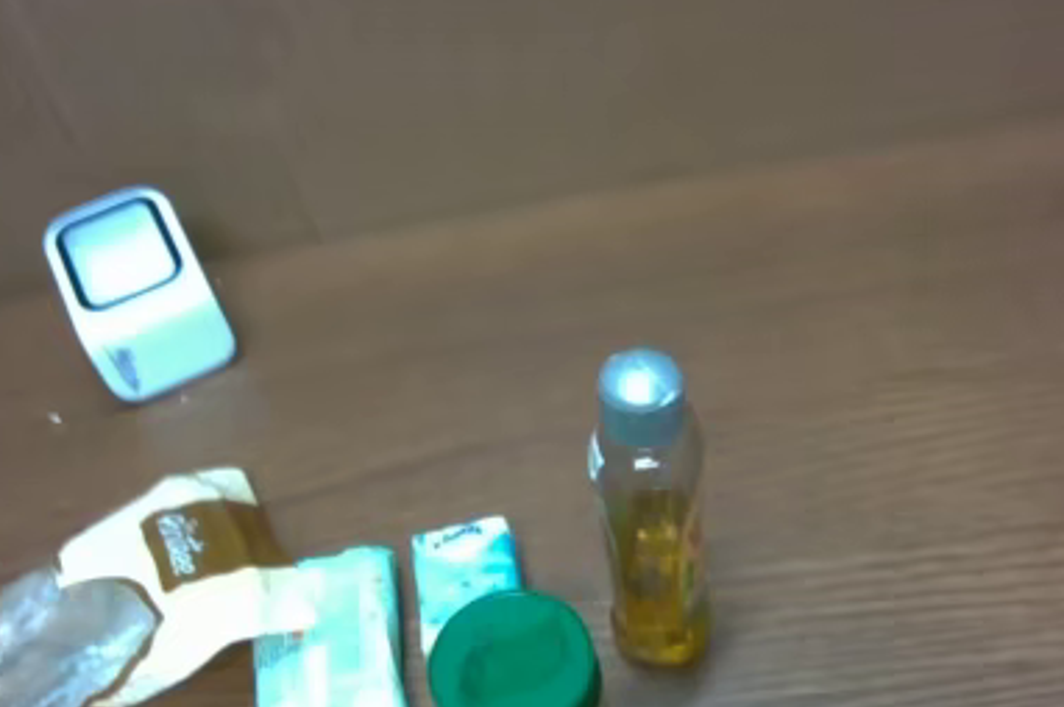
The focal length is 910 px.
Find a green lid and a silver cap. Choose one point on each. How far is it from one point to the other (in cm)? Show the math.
Green lid: pixel (511, 663), depth: about 34.4 cm
Silver cap: pixel (639, 377), depth: about 32.2 cm
Offset across the image: about 11.6 cm
Depth offset = 34.4 - 32.2 = 2.2 cm
Distance = sqrt(offset across the image^2 + depth offset^2) = sqrt(11.6^2 + 2.2^2) = 11.8 cm
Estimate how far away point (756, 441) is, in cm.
50.8
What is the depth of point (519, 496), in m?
0.510
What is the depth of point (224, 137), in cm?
65.8
